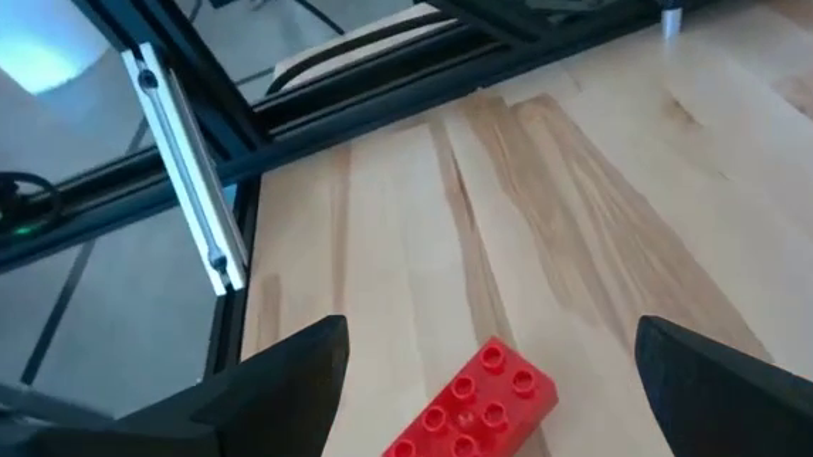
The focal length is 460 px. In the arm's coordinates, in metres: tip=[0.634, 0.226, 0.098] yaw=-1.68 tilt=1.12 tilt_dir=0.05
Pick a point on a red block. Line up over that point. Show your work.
Red block: at (450, 452)
Where the gripper would land: (552, 449)
Offset right in the image ≈ -0.032 m
Offset up in the image ≈ -0.004 m
Image right, in the arm's axes = (cos(yaw), sin(yaw)) = (cos(-1.68), sin(-1.68)) = (-0.109, -0.994)
Image up, in the arm's axes = (-sin(yaw), cos(yaw)) = (0.994, -0.109)
Move = offset right * image right + offset up * image up = -0.032 * (-0.109, -0.994) + (-0.004) * (0.994, -0.109) = (0.000, 0.032) m
New position = tip + move = (0.634, 0.226) + (0.000, 0.032) = (0.634, 0.258) m
Length of the move = sqrt(0.000^2 + 0.032^2) = 0.032 m
Lined up already (within 0.02 m)? 0.032 >= 0.02, so no
